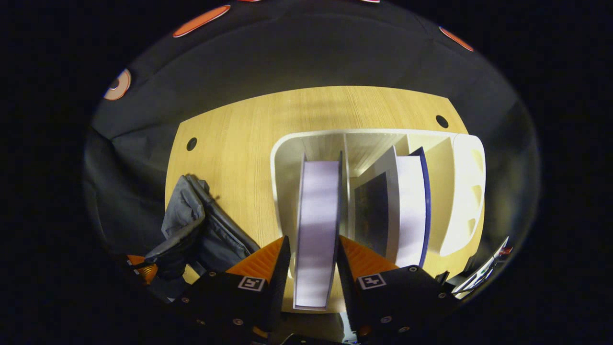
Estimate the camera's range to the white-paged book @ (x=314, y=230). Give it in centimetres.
13.1 centimetres
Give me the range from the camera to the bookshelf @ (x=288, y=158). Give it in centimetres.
19.1 centimetres
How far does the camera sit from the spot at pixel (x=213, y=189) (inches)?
14.5 inches
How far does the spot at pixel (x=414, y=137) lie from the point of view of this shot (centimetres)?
15.4 centimetres
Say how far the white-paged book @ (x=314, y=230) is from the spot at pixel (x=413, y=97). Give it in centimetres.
52.8 centimetres
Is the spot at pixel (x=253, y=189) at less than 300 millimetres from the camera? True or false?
False
